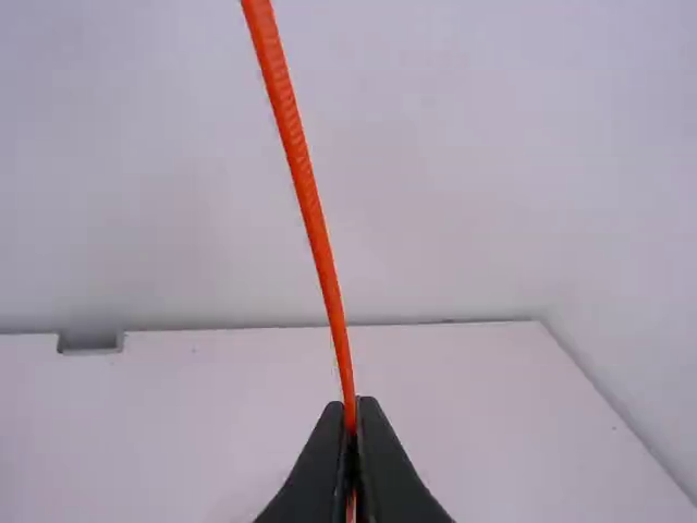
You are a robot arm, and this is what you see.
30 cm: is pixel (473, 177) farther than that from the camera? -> Yes
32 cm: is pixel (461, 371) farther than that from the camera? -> Yes
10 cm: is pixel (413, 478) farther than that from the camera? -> No
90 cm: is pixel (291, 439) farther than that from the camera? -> No
